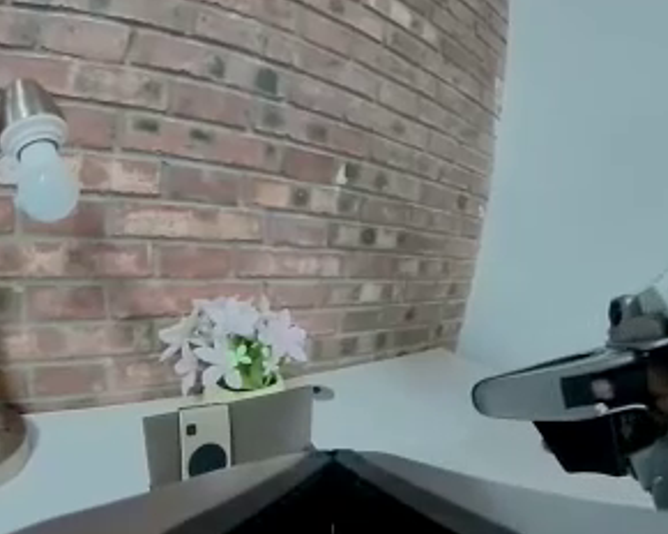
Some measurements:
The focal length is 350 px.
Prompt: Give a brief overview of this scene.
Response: A white surface runs along a reddish brick wall, with a plain pale wall on the right. Flowers stand behind a low grey item on the surface, and a lamp is fixed at the upper left. Dark gripper parts show at the bottom, and another mechanical device reaches in from the right.

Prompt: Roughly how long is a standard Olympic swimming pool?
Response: 50 metres

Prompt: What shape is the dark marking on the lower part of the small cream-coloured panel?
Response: A circle

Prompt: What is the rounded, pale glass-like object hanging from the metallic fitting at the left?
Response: It is a light bulb.

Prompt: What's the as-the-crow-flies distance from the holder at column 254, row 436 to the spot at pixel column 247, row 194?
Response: about 37.2cm

